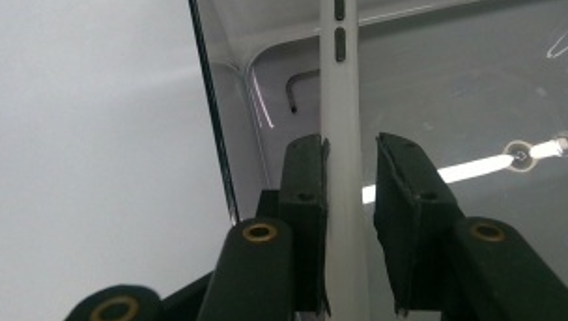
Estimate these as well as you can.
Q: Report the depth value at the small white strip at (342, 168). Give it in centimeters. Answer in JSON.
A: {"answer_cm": 9.3}
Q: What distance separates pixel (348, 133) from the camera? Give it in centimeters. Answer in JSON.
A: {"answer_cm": 9.5}
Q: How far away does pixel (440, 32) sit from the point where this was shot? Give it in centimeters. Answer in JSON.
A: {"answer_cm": 19.4}
